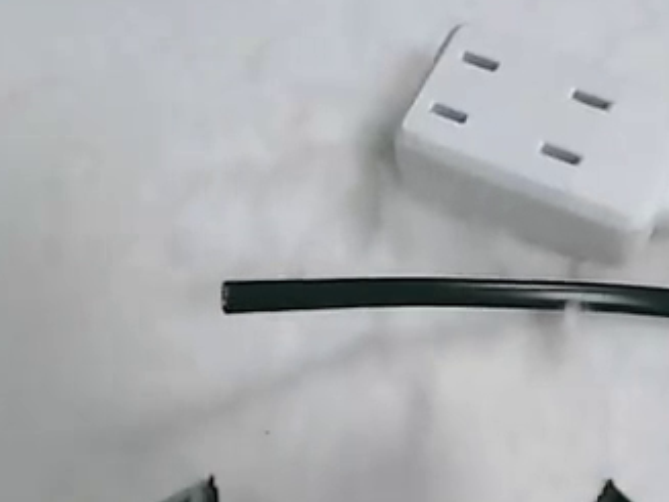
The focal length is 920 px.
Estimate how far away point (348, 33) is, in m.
0.199
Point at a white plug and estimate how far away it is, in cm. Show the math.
Pixel: (526, 138)
Opposite edges: (526, 239), (593, 69)
Size in pixels = √((593 - 526)² + (239 - 69)²) = 183 px
Physical size ≈ 3.1 cm
Depth = focal length × physical size / size in pixels = 920 × 3.1 / 183 = 15.6 cm
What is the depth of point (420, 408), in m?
0.168
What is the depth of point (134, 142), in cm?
20.2
